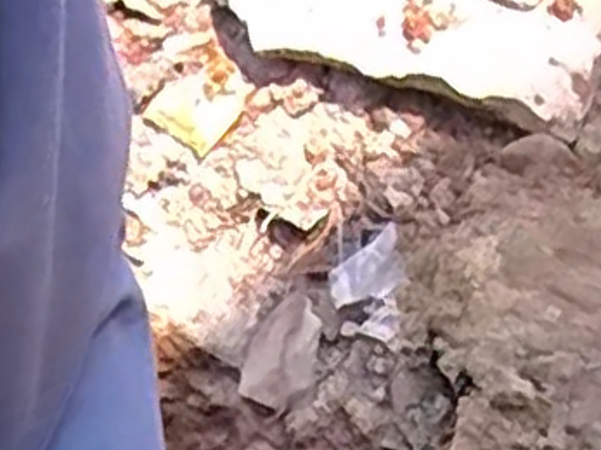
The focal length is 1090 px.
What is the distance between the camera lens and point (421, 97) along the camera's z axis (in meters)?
1.125

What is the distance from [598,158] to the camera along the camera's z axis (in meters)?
1.065

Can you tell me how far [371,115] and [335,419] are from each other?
325 millimetres

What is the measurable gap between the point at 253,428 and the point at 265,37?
1.438 feet

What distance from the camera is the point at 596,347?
2.965 ft

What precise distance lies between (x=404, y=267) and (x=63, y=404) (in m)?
0.730

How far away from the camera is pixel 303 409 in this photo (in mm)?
1158

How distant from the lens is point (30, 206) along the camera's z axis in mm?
287

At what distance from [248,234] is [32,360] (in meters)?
0.908

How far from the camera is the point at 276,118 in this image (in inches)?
47.21

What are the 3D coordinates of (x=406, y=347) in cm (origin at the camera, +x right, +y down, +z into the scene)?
(10.3, 11.9, 105.8)

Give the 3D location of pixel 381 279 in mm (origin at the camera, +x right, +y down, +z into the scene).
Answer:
(82, 55, 1088)

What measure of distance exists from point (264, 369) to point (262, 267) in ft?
0.378

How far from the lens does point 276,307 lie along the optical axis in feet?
3.940

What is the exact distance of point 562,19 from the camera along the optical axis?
110.0 cm

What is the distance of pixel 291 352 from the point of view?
1.166 metres

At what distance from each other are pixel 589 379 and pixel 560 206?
0.690ft

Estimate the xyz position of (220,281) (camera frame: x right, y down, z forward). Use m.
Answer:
(-0.091, 0.065, 1.246)
